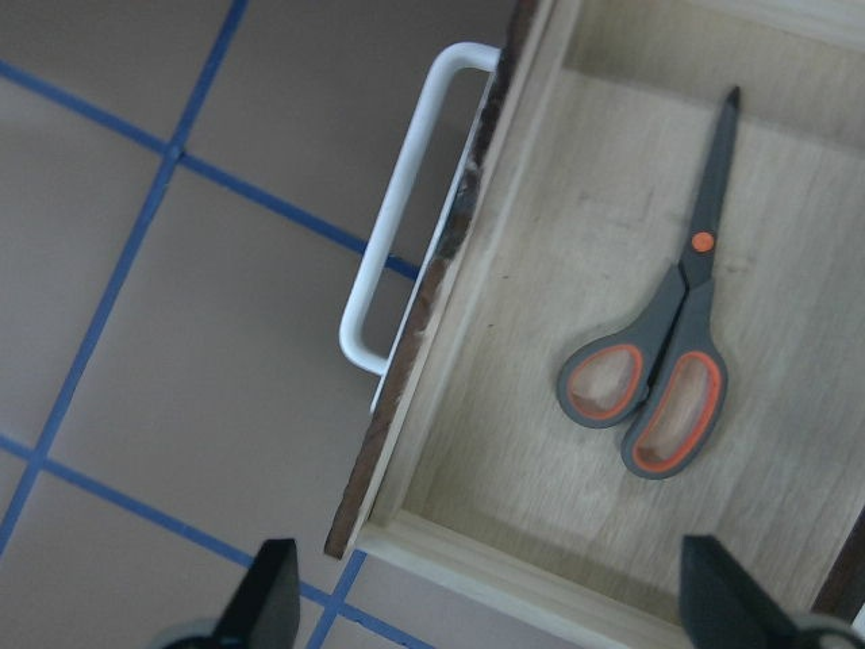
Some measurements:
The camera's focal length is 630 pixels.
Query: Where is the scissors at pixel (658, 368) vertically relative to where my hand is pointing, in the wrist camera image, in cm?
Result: 2.0 centimetres up
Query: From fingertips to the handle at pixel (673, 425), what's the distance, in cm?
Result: 19.1 centimetres
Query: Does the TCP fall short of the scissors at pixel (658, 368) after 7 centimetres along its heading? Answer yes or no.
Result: yes
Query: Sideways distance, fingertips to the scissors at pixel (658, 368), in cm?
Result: 10.0 centimetres right
